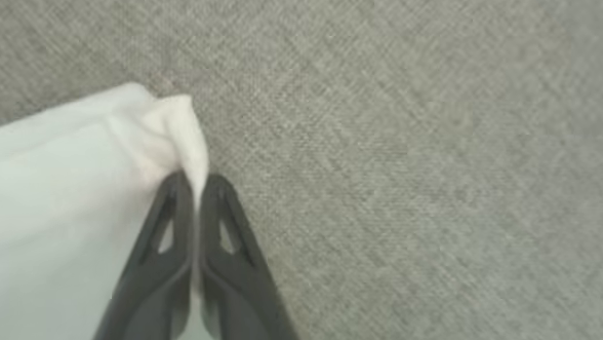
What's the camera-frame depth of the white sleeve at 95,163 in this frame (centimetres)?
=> roughly 9.8 cm
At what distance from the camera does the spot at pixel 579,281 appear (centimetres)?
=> roughly 15.1 cm
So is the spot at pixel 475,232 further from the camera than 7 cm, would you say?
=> yes
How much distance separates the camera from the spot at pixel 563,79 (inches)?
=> roughly 6.1 in
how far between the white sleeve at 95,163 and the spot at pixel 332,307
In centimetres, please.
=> roughly 6.4 cm
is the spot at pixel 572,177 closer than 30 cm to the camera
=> yes
